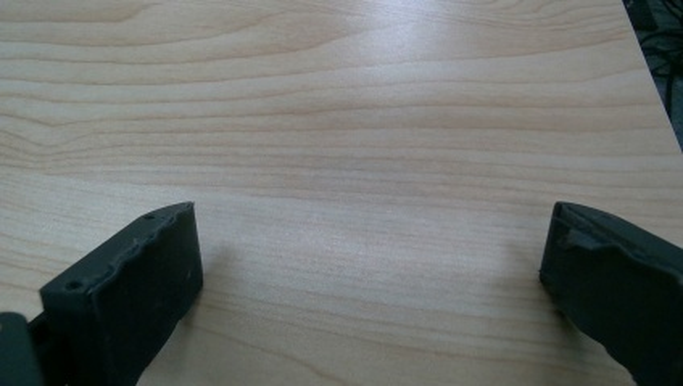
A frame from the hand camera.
Which sits further from the lens, point (x=100, y=116) or point (x=171, y=237)?
point (x=100, y=116)
Which one is farther, camera-wise: point (x=145, y=18) or point (x=488, y=277)?
point (x=145, y=18)
Tell me if point (x=485, y=73) is beyond 30 cm from the camera. Reply YES or NO.
NO
